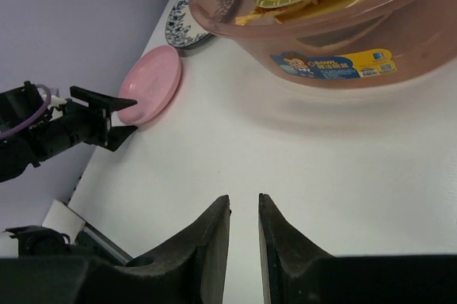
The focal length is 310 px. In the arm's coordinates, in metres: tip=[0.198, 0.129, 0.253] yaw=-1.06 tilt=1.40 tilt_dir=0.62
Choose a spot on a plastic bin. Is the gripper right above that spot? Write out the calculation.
Plastic bin: at (393, 38)
Going straight down, the gripper lands at: (376, 267)
Error right in the image ≈ 0.079 m
Error up in the image ≈ 0.180 m
Image right, in the arm's axes = (cos(yaw), sin(yaw)) = (cos(-1.06), sin(-1.06)) = (0.489, -0.872)
Image up, in the arm's axes = (-sin(yaw), cos(yaw)) = (0.872, 0.489)
Move = error right * image right + error up * image up = 0.079 * (0.489, -0.872) + 0.180 * (0.872, 0.489) = (0.196, 0.019) m
New position = tip + move = (0.198, 0.129) + (0.196, 0.019) = (0.394, 0.148) m
Distance to move = sqrt(0.196^2 + 0.019^2) = 0.197 m
Lined up (within 0.02 m)? 0.197 >= 0.02, so no
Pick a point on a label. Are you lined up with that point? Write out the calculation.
Label: at (372, 62)
Going straight down, the gripper lands at: (376, 267)
Error right in the image ≈ 0.054 m
Error up in the image ≈ 0.189 m
Image right, in the arm's axes = (cos(yaw), sin(yaw)) = (cos(-1.06), sin(-1.06)) = (0.489, -0.872)
Image up, in the arm's axes = (-sin(yaw), cos(yaw)) = (0.872, 0.489)
Move = error right * image right + error up * image up = 0.054 * (0.489, -0.872) + 0.189 * (0.872, 0.489) = (0.191, 0.045) m
New position = tip + move = (0.198, 0.129) + (0.191, 0.045) = (0.389, 0.174) m
Distance to move = sqrt(0.191^2 + 0.045^2) = 0.196 m
Lined up (within 0.02 m)? 0.196 >= 0.02, so no
